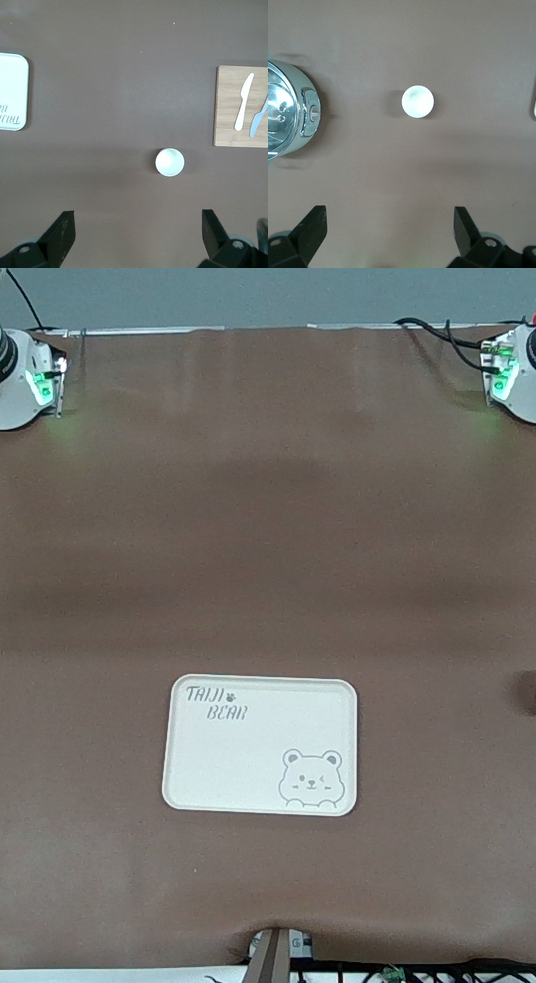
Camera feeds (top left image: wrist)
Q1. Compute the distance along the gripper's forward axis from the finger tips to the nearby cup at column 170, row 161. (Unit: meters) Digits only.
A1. 0.422

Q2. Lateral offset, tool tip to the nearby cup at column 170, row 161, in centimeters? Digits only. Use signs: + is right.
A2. 6.2

